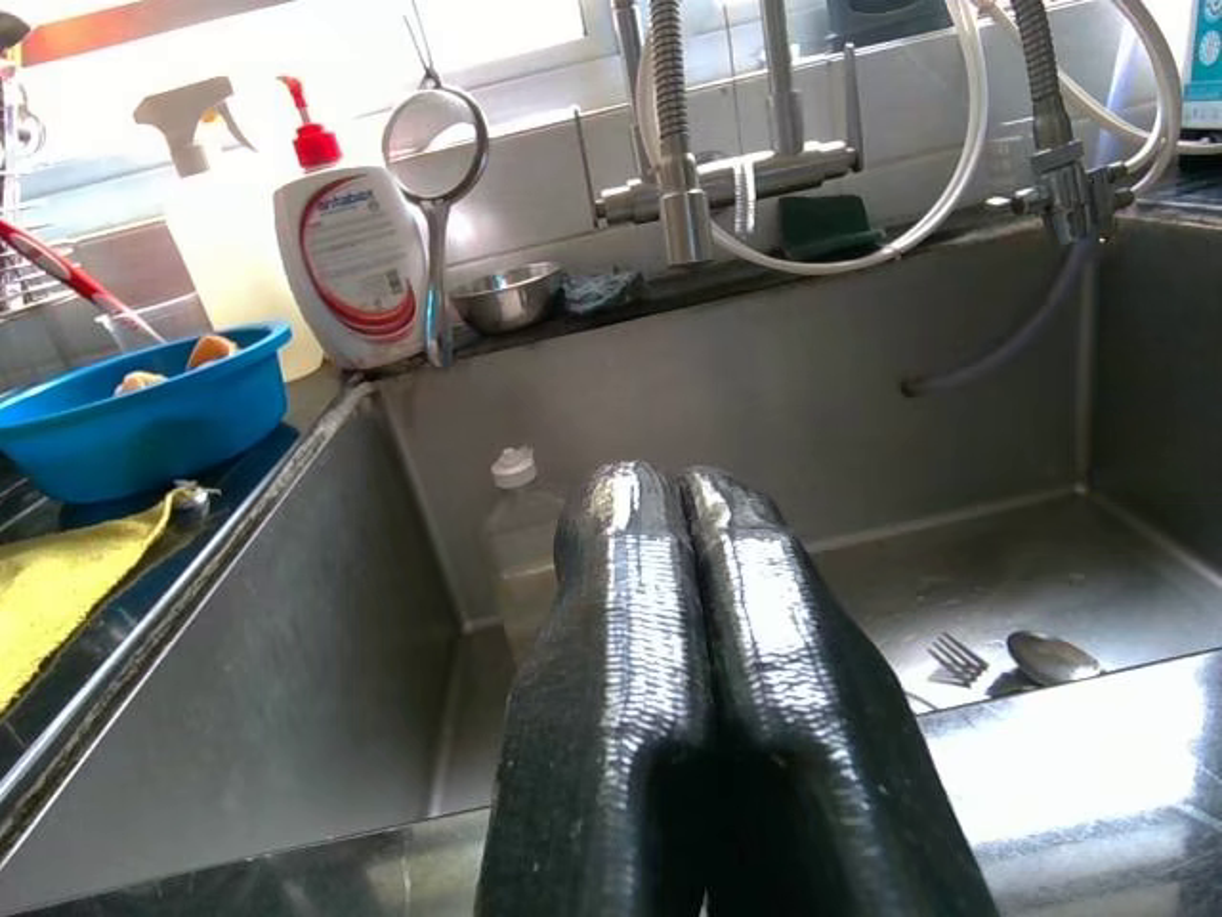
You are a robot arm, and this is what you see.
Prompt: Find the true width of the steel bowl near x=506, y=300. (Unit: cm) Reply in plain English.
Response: Measured across, the steel bowl near x=506, y=300 comes to 7.5 cm.

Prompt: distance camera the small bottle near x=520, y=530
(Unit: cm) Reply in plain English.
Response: The small bottle near x=520, y=530 is at a depth of 51.7 cm.

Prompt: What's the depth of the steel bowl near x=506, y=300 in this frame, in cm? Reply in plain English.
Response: From where the picture was taken, the steel bowl near x=506, y=300 is about 53.3 cm away.

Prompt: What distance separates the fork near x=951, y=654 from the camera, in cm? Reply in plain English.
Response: The estimated depth of the fork near x=951, y=654 from the camera is 49.7 cm.

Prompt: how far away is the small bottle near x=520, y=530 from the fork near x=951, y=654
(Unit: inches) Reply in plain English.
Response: Straight-line distance, the fork near x=951, y=654 to the small bottle near x=520, y=530: 11.7 in.

